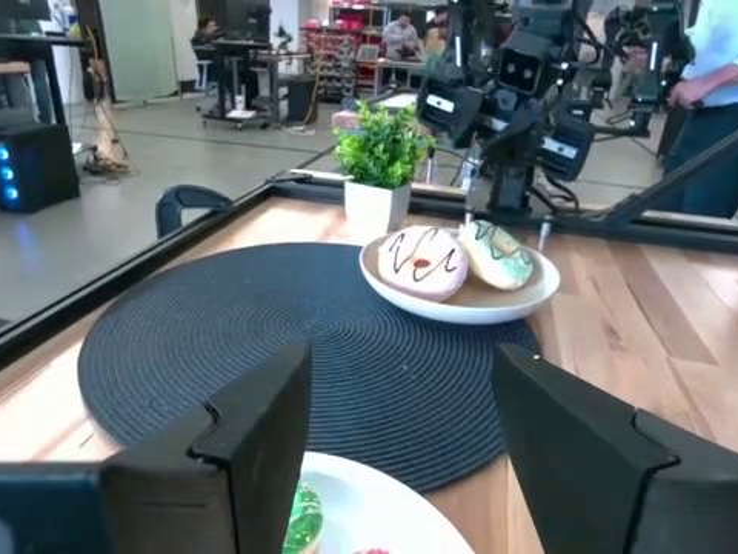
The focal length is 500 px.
Question: how far is the small pink-iced donut seen at (x=423, y=263) off the gripper centerline, left or right in cm?
Answer: 4.2 cm right

Question: how far forward must the claw go to be level with the small pink-iced donut seen at (x=423, y=263)
Measure in cm.
Answer: About 36.7 cm

Question: Move the end effector until it points at the green donut seen at (x=305, y=530) — how far in each direction, sideways and vertical in cm?
Answer: 4.1 cm left / 13.8 cm down

Question: How far past the fingertips, in the pointing direction, is the green donut seen at (x=305, y=530) in cm?
Answer: About 8.7 cm

